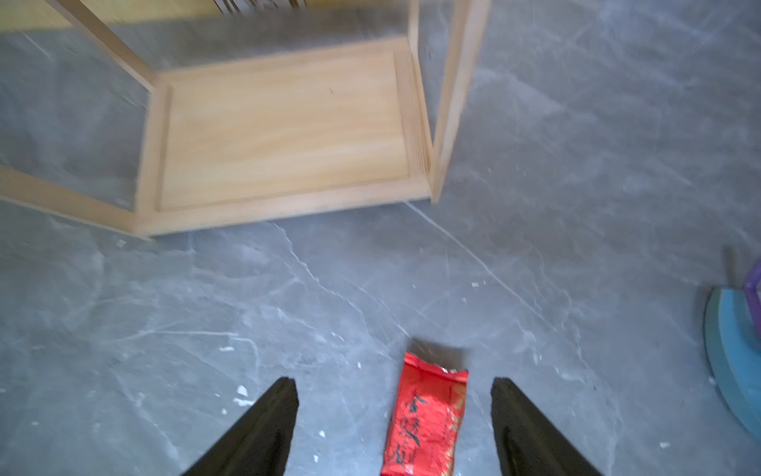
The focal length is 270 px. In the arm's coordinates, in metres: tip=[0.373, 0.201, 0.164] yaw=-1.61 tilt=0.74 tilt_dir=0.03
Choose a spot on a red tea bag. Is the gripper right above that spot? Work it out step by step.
Red tea bag: at (426, 419)
Going straight down, the gripper lands at: (401, 348)
Offset right in the image: about 0.020 m
Offset up in the image: about -0.046 m
Image right, in the arm's axes = (cos(yaw), sin(yaw)) = (cos(-1.61), sin(-1.61)) = (-0.039, -0.999)
Image up, in the arm's axes = (-sin(yaw), cos(yaw)) = (0.999, -0.039)
Move = offset right * image right + offset up * image up = 0.020 * (-0.039, -0.999) + (-0.046) * (0.999, -0.039) = (-0.047, -0.018) m
Goal = tip + move = (0.373, 0.201) + (-0.047, -0.018) = (0.326, 0.183) m
Length of the move = sqrt((-0.047)^2 + (-0.018)^2) = 0.050 m
Lined up (within 0.02 m)? 0.050 >= 0.02, so no
